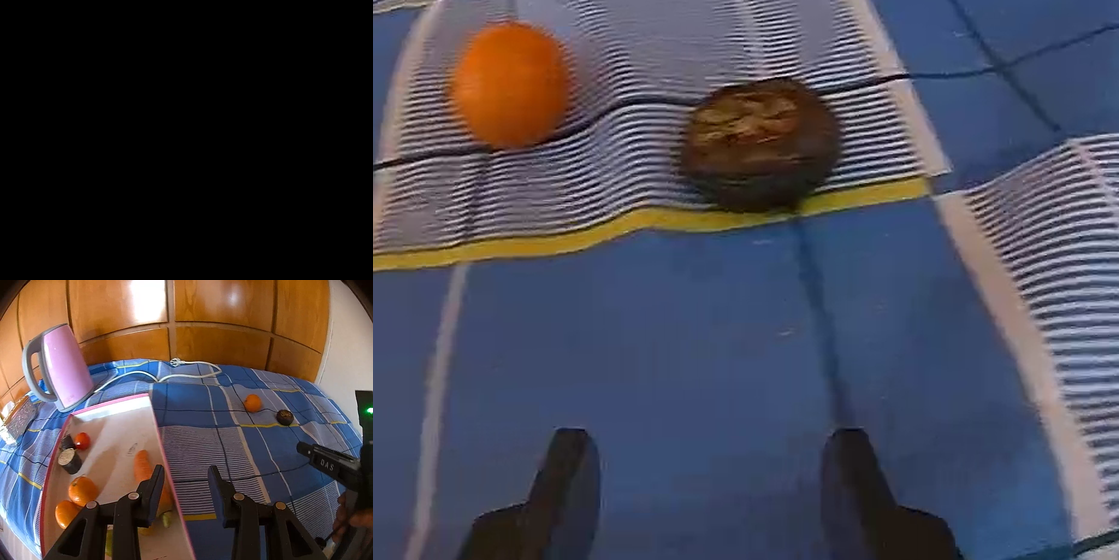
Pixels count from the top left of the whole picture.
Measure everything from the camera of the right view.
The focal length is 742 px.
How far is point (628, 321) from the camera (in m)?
0.18
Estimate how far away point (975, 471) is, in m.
0.13
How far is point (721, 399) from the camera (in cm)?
16.0
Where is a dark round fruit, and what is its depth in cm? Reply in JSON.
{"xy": [758, 142], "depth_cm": 18.6}
